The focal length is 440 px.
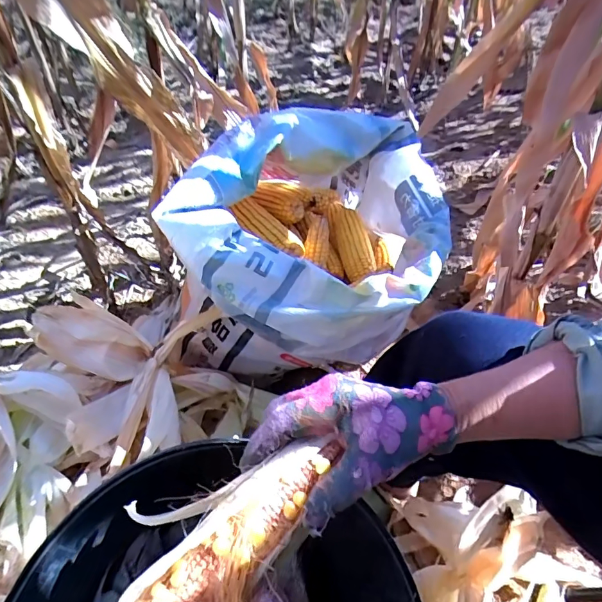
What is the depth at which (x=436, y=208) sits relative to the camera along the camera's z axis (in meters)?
0.586

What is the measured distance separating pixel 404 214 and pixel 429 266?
110 mm

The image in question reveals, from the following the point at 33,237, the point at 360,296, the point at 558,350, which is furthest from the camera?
the point at 33,237

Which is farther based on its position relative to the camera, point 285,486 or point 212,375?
point 212,375

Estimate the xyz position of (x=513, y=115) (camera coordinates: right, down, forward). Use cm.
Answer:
(74.6, -65.4, 154.5)

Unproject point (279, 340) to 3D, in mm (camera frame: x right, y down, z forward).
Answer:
(-28, 52, 579)

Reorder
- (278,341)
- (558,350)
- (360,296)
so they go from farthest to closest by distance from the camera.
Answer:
1. (278,341)
2. (360,296)
3. (558,350)

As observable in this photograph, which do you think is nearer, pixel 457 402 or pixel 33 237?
pixel 457 402

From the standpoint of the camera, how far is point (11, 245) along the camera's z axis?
50.14 inches

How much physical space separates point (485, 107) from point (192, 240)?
1.474 metres

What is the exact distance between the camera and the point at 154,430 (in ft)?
1.858

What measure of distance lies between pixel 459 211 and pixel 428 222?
723 millimetres

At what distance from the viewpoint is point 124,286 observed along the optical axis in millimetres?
1110

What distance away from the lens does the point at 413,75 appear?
71.45 inches

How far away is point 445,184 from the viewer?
1331 millimetres

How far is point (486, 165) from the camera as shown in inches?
52.67

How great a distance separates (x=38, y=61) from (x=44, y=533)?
1.560m

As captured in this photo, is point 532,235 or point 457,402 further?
point 532,235

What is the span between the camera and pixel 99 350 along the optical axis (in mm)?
663

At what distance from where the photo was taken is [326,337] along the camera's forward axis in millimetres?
530

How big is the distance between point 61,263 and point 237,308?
887 millimetres

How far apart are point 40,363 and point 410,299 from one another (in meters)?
0.641

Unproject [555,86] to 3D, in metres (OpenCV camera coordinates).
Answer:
(0.295, -0.248, 0.509)
